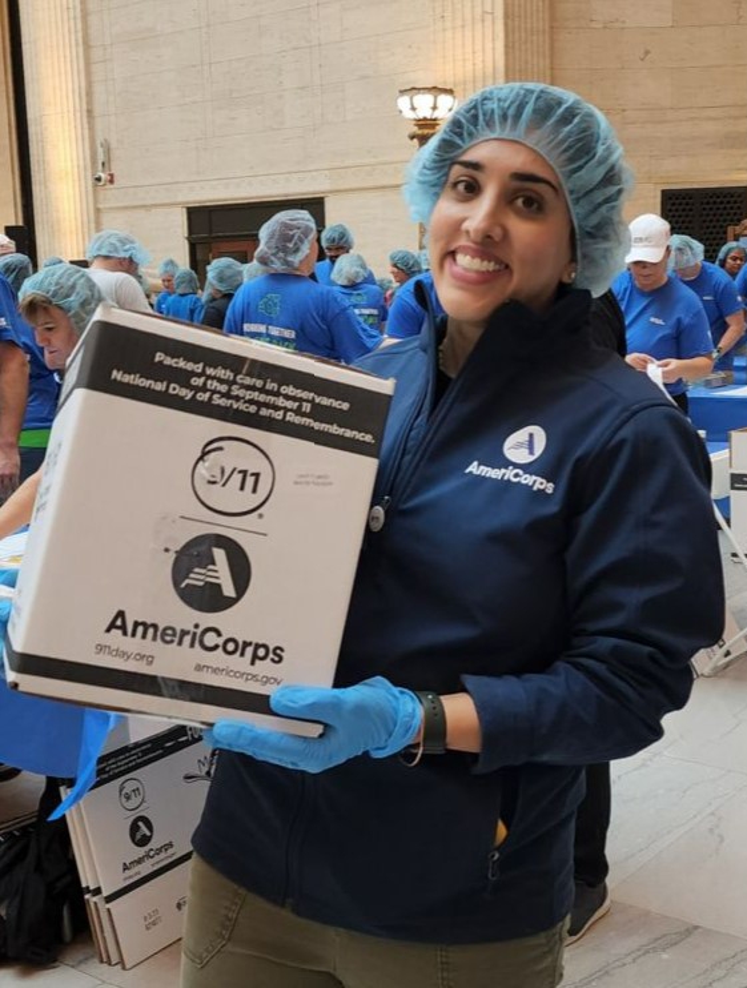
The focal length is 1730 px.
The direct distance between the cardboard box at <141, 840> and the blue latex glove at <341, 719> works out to 1.62 m.
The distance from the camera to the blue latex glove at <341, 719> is 1.60 m.
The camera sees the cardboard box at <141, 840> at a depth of 3.11 m.
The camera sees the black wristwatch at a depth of 1.64 m.
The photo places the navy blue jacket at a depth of 1.67 m.
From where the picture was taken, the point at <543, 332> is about 1.75 m away.
